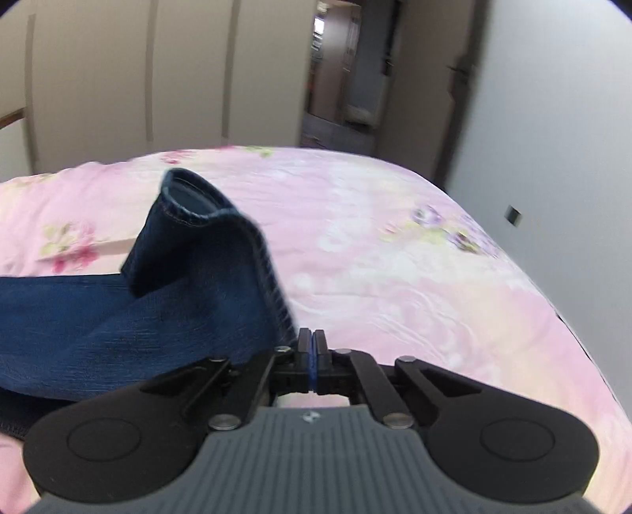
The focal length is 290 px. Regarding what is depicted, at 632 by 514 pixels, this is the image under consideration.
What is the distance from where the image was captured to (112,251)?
300 millimetres

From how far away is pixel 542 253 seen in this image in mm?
1255

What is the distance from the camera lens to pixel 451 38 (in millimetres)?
1377

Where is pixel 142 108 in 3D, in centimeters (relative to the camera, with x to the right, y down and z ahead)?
(-87.8, -82.1, 118.9)

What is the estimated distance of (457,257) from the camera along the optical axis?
0.394m

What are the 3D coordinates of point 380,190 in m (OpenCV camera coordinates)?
(0.126, -0.141, 0.522)

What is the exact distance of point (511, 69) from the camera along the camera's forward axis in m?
1.133

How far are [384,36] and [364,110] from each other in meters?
1.185

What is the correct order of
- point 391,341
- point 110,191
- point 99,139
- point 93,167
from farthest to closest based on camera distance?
1. point 99,139
2. point 93,167
3. point 110,191
4. point 391,341

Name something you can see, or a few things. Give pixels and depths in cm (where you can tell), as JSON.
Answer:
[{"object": "bed", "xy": [395, 277], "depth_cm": 34.6}, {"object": "pants", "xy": [158, 301]}]

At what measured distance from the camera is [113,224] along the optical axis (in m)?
0.326

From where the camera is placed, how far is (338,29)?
10.056ft

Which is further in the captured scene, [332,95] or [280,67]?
[332,95]

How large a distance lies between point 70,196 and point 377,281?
0.493m

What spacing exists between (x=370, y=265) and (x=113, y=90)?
1.605m

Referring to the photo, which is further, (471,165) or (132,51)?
(471,165)

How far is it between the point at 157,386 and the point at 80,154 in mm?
1840

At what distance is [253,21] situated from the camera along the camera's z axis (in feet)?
3.493
